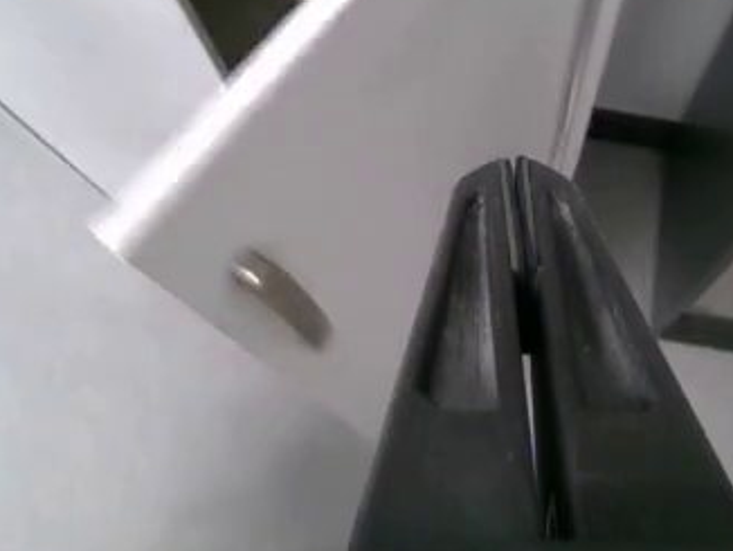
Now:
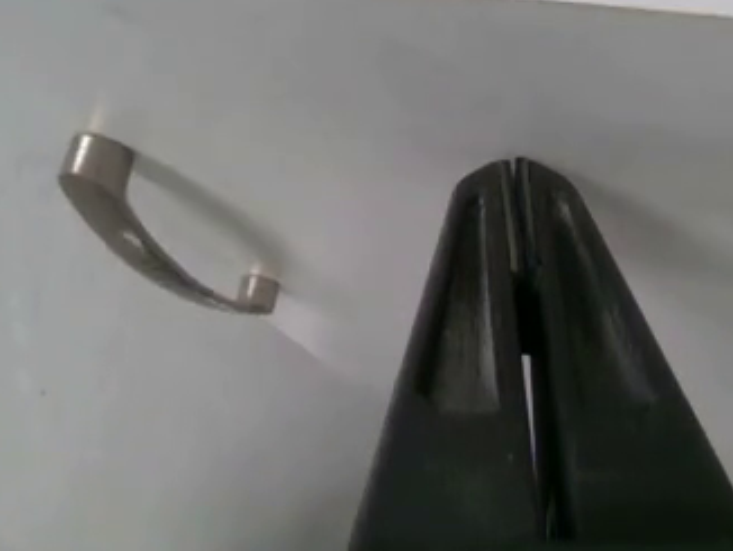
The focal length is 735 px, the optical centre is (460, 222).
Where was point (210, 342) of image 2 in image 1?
[95, 330]
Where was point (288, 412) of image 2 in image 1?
[182, 367]
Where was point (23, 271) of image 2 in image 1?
out of view
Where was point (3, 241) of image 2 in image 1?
out of view
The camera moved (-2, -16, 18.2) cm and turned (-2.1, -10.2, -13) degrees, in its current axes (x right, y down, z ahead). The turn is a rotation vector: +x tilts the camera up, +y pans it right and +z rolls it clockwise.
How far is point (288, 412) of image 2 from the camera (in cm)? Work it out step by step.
Match in image 1: (182, 367)
Lens distortion: small
Corrected for the turn = (182, 367) rotated by (2.1, 10.2, 13) degrees = (303, 285)
Parallax in y = 285 - 412 = -127 px
Pixels from centre = 285 - 222 = 63 px
Depth = (focal length · move down - pixels from centre · move ahead) / parallax = (735 · (-16) - 63 · 18.2) / (-127) = (-11760 - 1146.6) / (-127) = -12906.6 / (-127) = 101.6 cm
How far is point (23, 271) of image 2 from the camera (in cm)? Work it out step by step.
Match in image 1: out of view, so can't triangulate
Depth ≈ 116.1 cm
